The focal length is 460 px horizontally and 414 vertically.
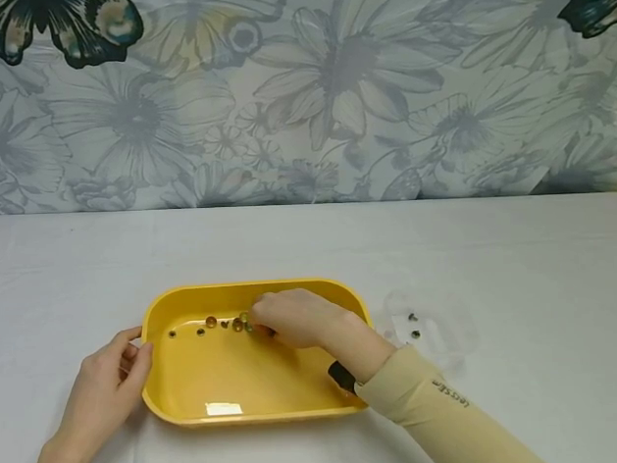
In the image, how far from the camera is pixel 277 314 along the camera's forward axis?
46.8cm

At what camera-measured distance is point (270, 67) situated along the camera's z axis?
0.527 meters

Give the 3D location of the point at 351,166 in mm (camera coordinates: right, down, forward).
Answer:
(59, -103, 662)

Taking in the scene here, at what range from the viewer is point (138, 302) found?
0.561m

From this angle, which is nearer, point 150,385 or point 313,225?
point 150,385

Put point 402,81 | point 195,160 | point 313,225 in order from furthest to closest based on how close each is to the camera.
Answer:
point 313,225
point 195,160
point 402,81

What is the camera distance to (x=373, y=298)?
23.83 inches

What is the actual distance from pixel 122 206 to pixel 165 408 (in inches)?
12.97

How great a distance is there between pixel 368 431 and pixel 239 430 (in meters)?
0.132

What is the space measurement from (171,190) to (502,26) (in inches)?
17.95

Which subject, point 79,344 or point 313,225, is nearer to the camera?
point 79,344

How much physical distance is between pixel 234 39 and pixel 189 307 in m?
0.344

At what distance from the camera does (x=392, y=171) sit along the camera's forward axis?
661 mm

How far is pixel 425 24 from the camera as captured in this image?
48.8cm

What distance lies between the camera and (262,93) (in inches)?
21.92

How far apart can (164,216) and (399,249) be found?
1.114 ft

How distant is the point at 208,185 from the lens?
2.218 feet

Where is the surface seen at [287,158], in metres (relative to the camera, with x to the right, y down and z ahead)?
(-0.030, -0.116, 0.651)

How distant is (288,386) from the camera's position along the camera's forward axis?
0.513 m

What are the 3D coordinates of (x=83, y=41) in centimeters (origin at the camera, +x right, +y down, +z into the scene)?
(-23.1, -21.9, 43.7)

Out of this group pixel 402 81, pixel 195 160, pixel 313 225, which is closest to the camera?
pixel 402 81

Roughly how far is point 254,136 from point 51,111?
10.15 inches
